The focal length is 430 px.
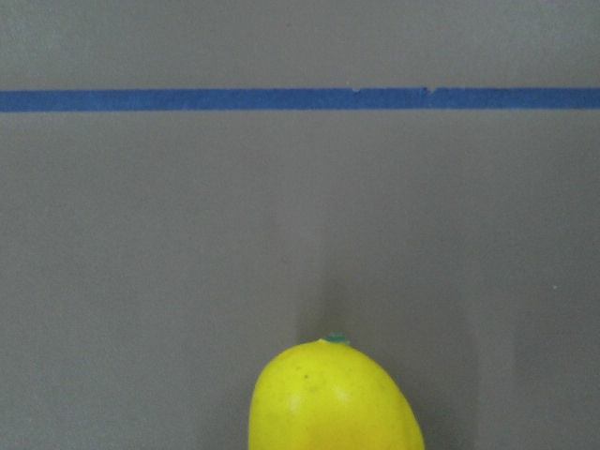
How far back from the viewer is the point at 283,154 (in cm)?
19.1

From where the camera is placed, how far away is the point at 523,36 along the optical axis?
191mm

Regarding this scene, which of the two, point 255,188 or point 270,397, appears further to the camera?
point 255,188

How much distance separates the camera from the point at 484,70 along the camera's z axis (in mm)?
191

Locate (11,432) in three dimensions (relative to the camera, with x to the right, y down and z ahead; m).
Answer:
(-0.128, 0.091, 0.191)

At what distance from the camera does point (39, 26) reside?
0.196m

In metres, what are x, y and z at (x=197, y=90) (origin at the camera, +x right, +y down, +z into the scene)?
(-0.045, -0.060, 0.193)

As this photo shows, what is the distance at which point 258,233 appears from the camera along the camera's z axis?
191 mm

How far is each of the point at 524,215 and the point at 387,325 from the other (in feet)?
0.251

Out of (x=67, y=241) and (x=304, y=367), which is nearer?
(x=304, y=367)

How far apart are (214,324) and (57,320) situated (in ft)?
0.228

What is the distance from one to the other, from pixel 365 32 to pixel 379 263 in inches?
4.03

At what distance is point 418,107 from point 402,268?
71 millimetres

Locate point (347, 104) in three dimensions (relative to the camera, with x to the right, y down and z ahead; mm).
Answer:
(21, -54, 191)

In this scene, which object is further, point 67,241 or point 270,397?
point 67,241

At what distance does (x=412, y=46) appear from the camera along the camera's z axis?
19.2cm

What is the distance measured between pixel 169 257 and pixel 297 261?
2.22 inches

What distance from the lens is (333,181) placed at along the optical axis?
0.626 ft

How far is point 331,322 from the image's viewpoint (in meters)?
0.189

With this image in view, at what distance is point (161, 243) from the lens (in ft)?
0.628

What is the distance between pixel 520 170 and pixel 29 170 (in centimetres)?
21.7
